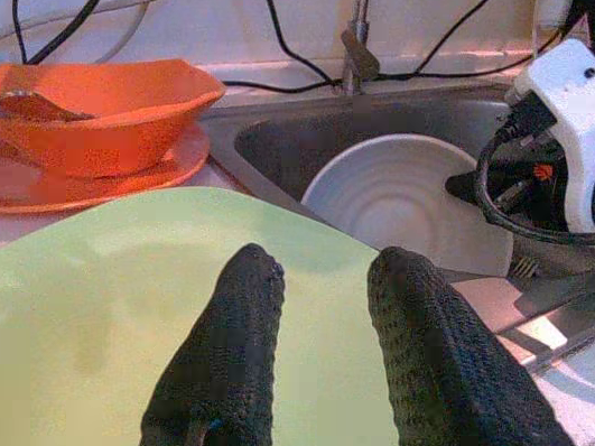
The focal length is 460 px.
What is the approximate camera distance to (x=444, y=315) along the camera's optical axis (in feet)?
0.238

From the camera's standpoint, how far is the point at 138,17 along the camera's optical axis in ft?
1.581

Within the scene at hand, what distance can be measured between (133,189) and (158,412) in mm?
272

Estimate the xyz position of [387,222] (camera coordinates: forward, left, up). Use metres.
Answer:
(0.414, -0.081, 0.000)

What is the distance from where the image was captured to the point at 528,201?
11.08 inches

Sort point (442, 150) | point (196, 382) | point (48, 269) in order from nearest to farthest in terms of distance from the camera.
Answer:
point (196, 382) → point (48, 269) → point (442, 150)

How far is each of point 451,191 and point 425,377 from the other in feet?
1.105

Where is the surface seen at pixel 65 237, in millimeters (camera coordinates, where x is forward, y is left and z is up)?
(239, 126, -8)

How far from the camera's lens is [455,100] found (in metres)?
0.637

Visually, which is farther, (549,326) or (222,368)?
(549,326)

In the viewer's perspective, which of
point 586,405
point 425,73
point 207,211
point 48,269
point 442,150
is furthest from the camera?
point 425,73

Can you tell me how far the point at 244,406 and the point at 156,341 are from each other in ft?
0.476

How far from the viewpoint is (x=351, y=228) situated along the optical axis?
0.413 meters

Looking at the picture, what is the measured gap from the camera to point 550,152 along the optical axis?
0.857 ft

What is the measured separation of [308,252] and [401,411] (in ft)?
0.554

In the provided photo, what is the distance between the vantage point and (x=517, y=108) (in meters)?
0.248

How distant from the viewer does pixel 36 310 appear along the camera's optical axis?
19.8 cm

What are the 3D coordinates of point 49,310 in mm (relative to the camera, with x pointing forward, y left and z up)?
(200, 113, -40)

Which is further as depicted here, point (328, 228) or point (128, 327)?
point (328, 228)

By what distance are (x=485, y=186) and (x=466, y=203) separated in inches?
5.69

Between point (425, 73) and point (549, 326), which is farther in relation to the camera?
point (425, 73)

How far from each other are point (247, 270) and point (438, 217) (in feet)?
1.085

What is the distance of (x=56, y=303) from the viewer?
0.204m
